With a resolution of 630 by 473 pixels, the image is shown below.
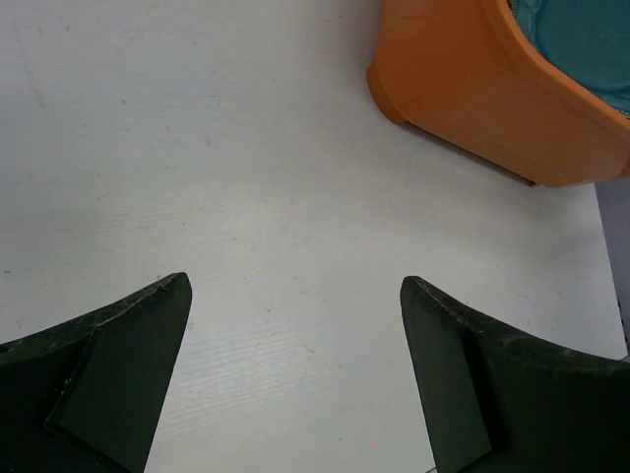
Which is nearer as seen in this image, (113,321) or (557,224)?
(113,321)

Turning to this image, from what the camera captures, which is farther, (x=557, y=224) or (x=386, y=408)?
(x=557, y=224)

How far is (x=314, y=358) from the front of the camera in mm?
348

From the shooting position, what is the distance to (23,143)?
263 mm

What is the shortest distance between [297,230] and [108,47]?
0.209m

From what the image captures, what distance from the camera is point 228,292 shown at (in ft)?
1.046

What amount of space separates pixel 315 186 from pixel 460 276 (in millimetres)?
208

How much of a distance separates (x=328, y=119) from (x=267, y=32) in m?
0.099

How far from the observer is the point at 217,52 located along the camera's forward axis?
0.335 metres

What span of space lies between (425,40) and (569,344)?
0.460m

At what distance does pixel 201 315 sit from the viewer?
0.306 meters

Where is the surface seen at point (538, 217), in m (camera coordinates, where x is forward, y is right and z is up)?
(0.530, 0.320, 0.032)

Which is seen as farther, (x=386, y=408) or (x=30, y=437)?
(x=386, y=408)

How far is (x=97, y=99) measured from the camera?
288 millimetres

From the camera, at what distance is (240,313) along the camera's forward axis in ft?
1.055

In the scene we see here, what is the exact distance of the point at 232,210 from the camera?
1.075ft

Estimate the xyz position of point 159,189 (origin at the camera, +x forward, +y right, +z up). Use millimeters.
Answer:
(302, -116, 40)
